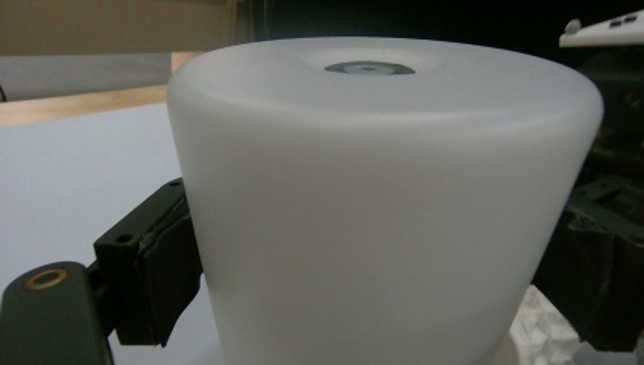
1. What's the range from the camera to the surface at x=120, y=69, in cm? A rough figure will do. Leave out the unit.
177
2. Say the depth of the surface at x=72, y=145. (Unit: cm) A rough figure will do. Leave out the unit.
30
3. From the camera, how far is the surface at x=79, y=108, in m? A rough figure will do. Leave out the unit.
0.38
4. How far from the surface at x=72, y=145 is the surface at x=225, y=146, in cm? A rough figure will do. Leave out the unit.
33
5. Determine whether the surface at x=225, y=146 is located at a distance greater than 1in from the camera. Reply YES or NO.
YES.
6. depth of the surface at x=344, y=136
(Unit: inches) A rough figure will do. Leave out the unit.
2
